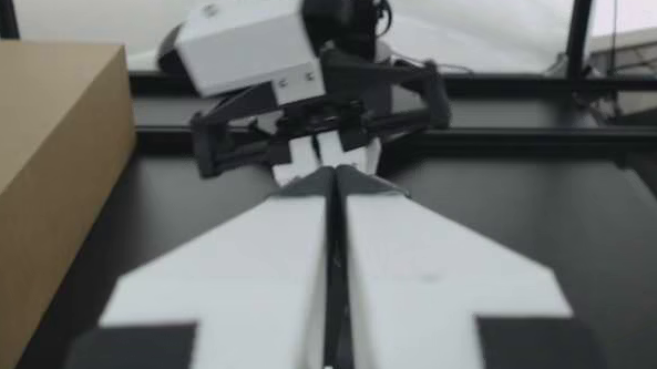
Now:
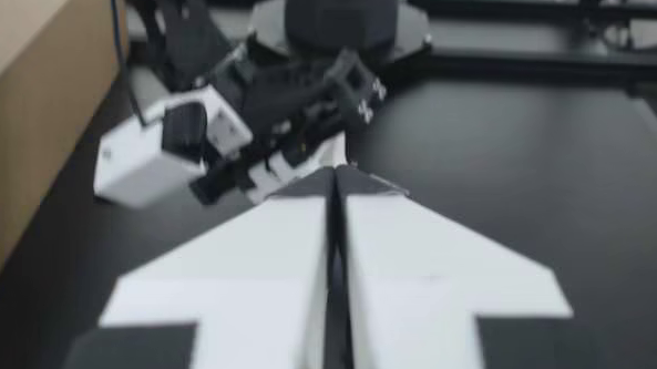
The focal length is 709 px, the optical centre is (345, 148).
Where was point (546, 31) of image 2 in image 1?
[536, 107]
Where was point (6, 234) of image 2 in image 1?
[23, 329]
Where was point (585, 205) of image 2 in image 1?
[582, 276]
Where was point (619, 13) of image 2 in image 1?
[605, 85]
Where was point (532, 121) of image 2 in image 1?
[526, 195]
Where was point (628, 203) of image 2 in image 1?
[624, 272]
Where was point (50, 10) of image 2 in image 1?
[64, 112]
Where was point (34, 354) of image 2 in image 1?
out of view
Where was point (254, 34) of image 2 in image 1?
[256, 122]
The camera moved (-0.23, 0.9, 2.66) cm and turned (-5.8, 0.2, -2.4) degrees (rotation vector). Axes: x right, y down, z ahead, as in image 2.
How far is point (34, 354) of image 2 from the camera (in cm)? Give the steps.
Match in image 1: out of view, so can't triangulate
Depth ≈ 42.6 cm
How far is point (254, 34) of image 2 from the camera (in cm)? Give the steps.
Match in image 1: (256, 122)
Lens distortion: small
With the camera's turn undone = (256, 122) rotated by (5.8, -0.2, 2.4) degrees = (255, 46)
Parallax in y = 46 − 34 = 12 px
Pixels from centre = 46 − 148 = -102 px
Depth = (focal length × move down − pixels from centre × move ahead) ÷ parallax = (709 × 0.9 − (-102) × 2.66) ÷ 12 = (638.1 − (-271.32)) ÷ 12 = 909.42 ÷ 12 = 75.8 cm
